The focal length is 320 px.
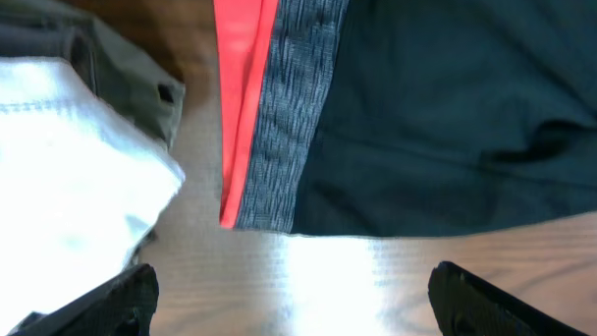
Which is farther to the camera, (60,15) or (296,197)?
(296,197)

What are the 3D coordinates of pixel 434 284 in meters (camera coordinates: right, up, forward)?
(0.040, -0.034, 0.095)

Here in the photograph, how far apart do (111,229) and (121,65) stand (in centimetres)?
8.6

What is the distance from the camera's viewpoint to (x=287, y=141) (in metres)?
0.201

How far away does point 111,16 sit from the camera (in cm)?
17.0

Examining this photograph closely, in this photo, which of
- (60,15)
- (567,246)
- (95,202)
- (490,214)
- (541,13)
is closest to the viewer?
(95,202)

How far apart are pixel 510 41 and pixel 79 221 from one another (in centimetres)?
24.0

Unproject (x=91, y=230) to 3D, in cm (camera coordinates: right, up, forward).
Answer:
(-8.1, -2.4, 12.3)

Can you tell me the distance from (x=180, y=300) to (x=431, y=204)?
0.681 ft

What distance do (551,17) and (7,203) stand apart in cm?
27.4

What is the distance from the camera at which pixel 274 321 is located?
269mm

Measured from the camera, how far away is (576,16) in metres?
0.184

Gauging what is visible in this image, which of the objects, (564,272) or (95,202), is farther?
(564,272)

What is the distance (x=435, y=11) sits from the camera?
7.05 inches

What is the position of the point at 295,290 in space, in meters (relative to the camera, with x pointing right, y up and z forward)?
(-0.003, -0.099, 0.257)

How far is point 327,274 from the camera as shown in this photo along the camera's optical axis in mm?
253

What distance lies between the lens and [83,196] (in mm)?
117

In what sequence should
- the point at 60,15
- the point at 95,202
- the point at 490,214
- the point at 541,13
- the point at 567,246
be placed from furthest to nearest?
the point at 567,246 → the point at 490,214 → the point at 541,13 → the point at 60,15 → the point at 95,202

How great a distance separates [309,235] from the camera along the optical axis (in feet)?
0.774

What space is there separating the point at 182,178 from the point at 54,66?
0.062 meters

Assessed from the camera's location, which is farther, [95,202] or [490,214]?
[490,214]

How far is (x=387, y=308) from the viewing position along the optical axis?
273 mm

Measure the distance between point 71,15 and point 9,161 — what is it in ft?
0.330
